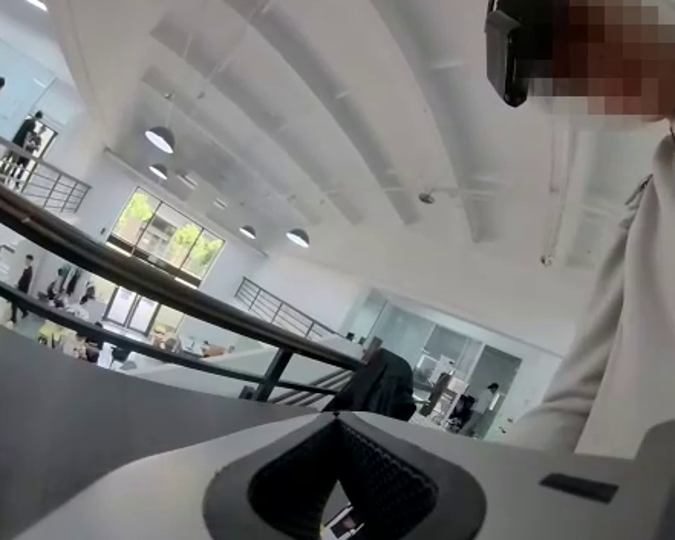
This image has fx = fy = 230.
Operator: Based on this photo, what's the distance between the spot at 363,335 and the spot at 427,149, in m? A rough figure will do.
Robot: Around 3.4 m.
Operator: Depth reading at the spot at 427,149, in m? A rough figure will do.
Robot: Around 2.4 m.
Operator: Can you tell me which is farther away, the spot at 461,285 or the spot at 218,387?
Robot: The spot at 461,285.
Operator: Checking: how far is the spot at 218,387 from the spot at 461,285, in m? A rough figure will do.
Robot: Around 3.3 m.
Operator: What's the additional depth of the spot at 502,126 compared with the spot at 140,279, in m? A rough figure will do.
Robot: Around 1.2 m.
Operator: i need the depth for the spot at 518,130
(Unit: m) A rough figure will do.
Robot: Around 1.6 m.
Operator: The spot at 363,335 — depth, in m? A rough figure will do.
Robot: Around 4.5 m.
